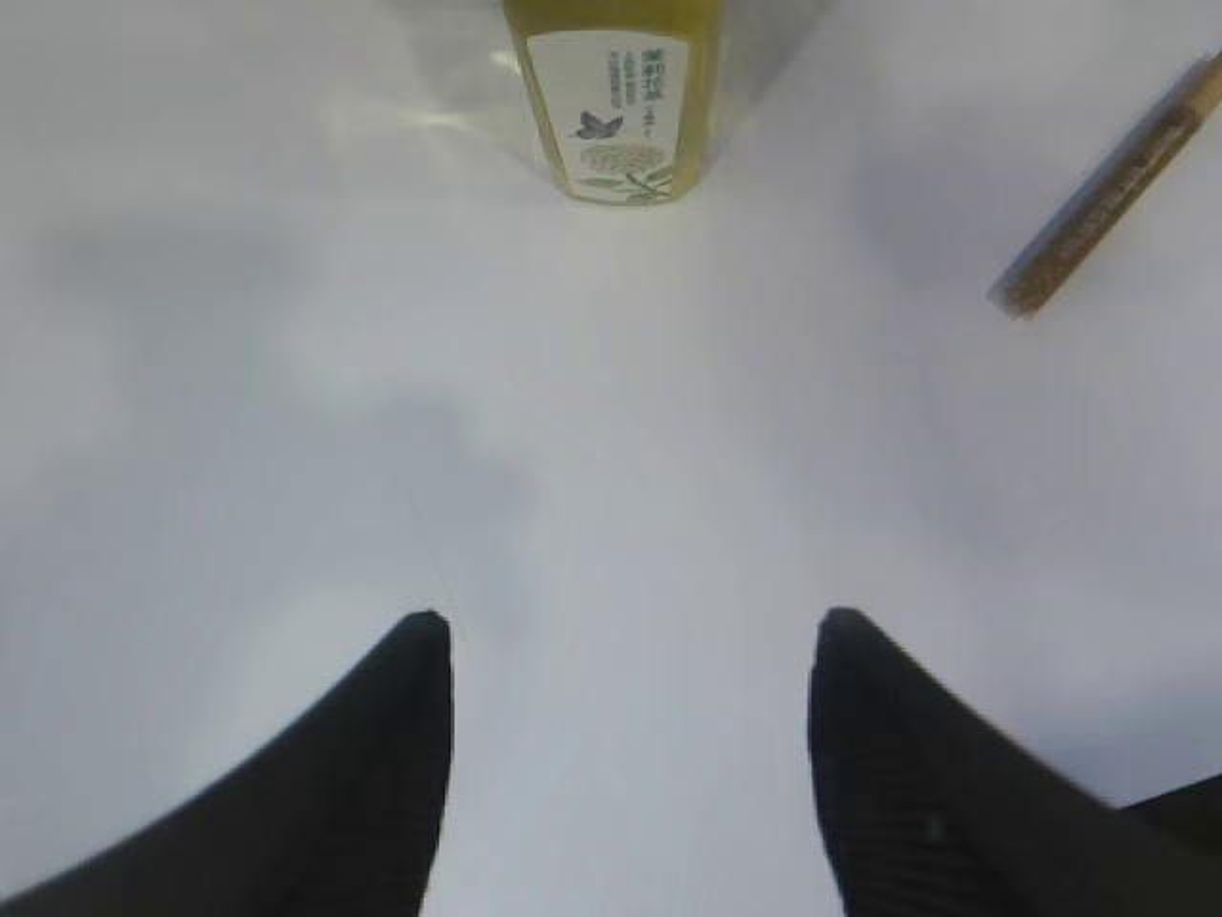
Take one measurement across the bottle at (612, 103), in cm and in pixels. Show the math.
Actual size ≈ 5.6 cm
Opposite edges: (533, 103), (711, 103)
Apparent size = 711 − 533 = 178 px
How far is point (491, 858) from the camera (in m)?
0.341
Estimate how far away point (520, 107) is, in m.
0.374
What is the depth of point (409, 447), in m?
0.360
